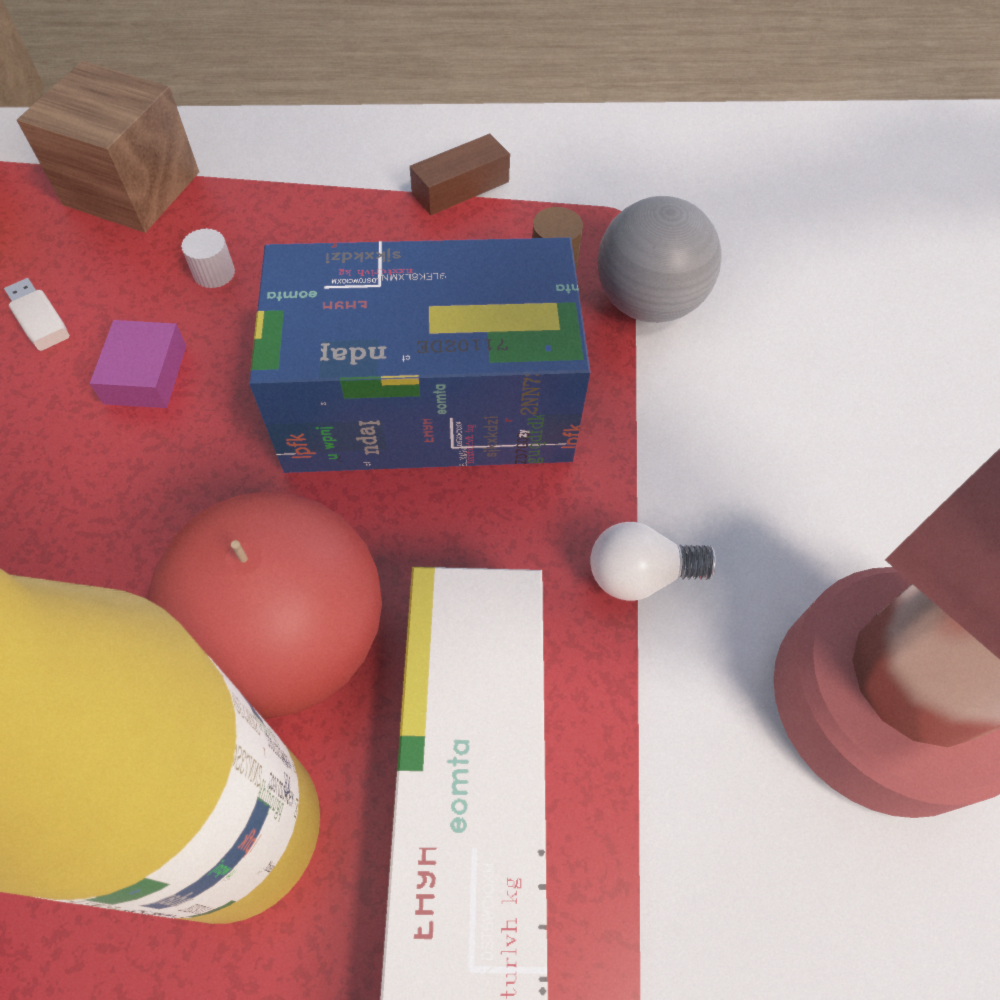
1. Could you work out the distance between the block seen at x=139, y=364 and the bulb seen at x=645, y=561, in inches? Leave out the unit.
9.3
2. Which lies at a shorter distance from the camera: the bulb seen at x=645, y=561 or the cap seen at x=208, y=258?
bulb
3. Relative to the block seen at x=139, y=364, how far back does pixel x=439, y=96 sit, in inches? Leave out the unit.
63.0
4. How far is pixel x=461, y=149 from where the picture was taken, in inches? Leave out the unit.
17.1
